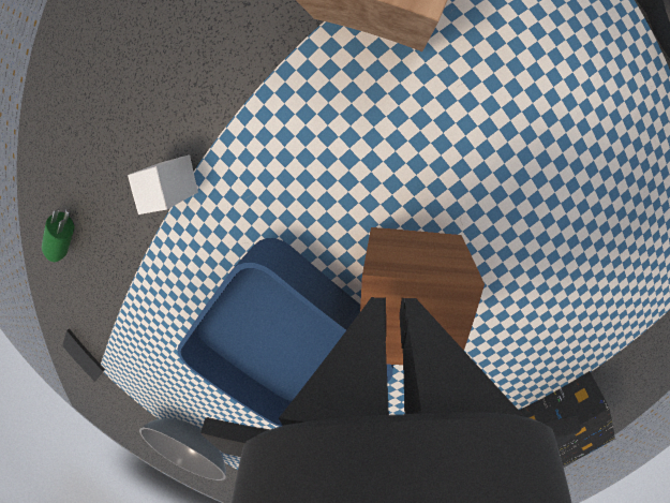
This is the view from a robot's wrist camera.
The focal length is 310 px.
[request] In this wrist-cam shot, is the cube @ (421, 277) on the left or the right side of the fingers?
[reply] right
[request] How far are the pincers' tips from the tray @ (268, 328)? In inches, please. No need to be exact.
[reply] 5 inches
[request] Which way, and how far, should the hand shift sideways to be centered on the charger? In inches, please. No need to be exact.
[reply] left 12 inches
